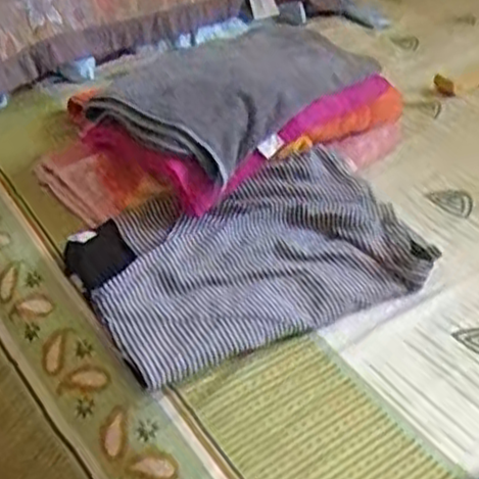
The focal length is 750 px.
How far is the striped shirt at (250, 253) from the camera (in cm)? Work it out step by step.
Edges: (97, 315), (391, 206)
Actual size: about 28.8 cm
Apparent size = sqrt((391 - 97)^2 + (315 - 206)^2) = 314 px
Distance from the camera = focal length * actual size / apparent size = 750 * 28.8 / 314 = 68.8 cm
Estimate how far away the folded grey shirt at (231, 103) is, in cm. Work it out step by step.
Edges: (84, 112), (379, 66)
Actual size: about 32.4 cm
Apparent size = sqrt((379 - 84)^2 + (112 - 66)^2) = 299 px
Distance from the camera = focal length * actual size / apparent size = 750 * 32.4 / 299 = 81.3 cm
